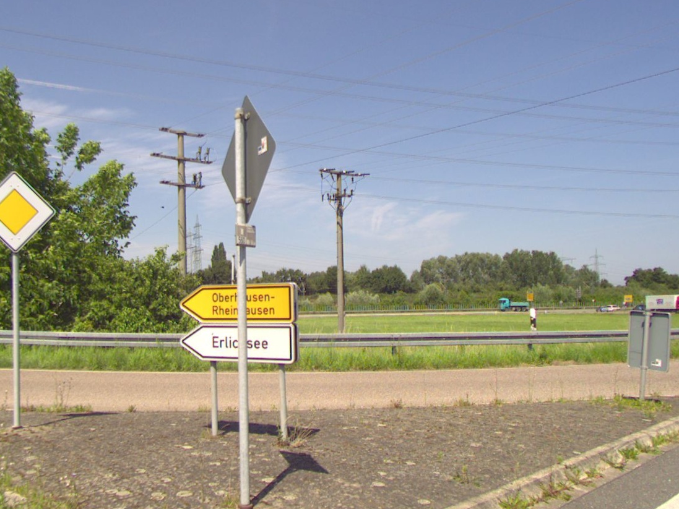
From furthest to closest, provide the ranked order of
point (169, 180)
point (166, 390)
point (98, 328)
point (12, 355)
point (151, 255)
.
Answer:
point (169, 180) > point (151, 255) > point (98, 328) > point (12, 355) > point (166, 390)

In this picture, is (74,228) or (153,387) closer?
(153,387)

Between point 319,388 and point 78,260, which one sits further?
point 78,260

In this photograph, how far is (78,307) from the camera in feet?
55.4

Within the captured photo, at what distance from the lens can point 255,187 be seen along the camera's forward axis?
399 cm

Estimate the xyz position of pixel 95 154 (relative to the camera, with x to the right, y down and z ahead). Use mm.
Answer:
(-8174, -3235, 19828)

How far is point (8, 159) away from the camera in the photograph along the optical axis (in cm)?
1675

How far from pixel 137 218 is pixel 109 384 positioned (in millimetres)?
10501

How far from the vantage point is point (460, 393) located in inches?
396

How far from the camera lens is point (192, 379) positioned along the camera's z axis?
1142 cm

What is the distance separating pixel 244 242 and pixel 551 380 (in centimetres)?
957

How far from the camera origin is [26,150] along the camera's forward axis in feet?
55.5

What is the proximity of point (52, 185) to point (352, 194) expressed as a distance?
35.5 m

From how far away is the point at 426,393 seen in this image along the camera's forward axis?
10007 mm

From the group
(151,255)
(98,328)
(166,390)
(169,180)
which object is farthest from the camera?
(169,180)

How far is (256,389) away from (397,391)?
7.55ft

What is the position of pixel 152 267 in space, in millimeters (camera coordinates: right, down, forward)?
(-5407, 349, 17271)

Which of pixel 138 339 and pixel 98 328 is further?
pixel 98 328

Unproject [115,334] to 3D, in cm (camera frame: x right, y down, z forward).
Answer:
(-511, 175, 1346)

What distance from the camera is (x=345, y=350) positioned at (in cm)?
1452

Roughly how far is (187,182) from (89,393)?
4128cm

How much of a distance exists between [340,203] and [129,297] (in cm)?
3548

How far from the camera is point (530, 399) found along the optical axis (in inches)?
352
